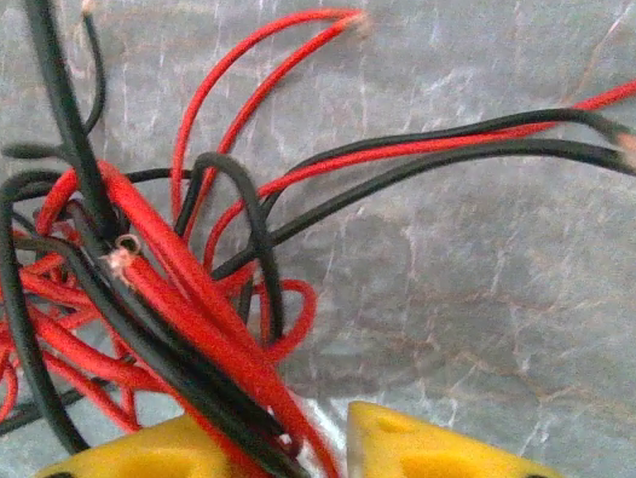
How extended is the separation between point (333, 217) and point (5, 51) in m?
0.165

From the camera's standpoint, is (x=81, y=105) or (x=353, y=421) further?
(x=81, y=105)

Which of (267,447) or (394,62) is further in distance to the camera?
(394,62)

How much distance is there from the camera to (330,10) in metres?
0.153

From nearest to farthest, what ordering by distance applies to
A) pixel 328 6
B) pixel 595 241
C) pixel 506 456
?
1. pixel 506 456
2. pixel 595 241
3. pixel 328 6

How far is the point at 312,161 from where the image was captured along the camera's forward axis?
6.01 inches

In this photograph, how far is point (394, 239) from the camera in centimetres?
14.5

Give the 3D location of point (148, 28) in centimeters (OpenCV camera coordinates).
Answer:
(-6.4, -7.9, 17.5)

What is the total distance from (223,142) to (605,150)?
0.115 meters

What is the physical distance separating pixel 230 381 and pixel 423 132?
102mm

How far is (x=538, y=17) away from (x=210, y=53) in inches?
4.12

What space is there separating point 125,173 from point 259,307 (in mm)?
74

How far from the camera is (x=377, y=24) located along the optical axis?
0.487 ft

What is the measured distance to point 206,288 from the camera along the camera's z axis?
66 millimetres

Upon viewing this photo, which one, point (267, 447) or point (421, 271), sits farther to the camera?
point (421, 271)

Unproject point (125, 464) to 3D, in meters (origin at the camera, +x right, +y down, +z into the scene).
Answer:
(-0.028, 0.033, 0.066)

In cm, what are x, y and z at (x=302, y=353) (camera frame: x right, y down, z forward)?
(-0.5, 3.7, 15.3)

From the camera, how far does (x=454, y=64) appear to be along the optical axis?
14.1cm

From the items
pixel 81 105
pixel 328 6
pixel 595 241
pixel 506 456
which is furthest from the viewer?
pixel 81 105

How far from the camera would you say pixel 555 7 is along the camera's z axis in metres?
0.133

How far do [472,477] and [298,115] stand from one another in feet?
0.390

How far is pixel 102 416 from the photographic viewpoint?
177mm

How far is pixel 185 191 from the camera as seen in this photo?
0.547ft
